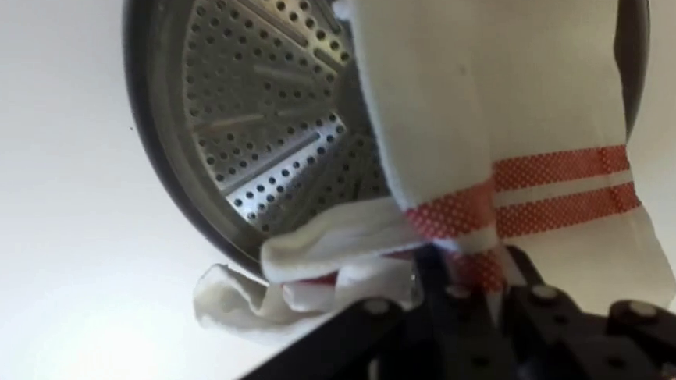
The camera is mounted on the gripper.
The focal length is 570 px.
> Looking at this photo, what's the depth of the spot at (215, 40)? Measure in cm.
29 centimetres
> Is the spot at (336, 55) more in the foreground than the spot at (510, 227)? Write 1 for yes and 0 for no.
0
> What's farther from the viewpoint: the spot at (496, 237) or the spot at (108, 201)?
the spot at (108, 201)
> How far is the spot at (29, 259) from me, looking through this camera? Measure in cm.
42 centimetres
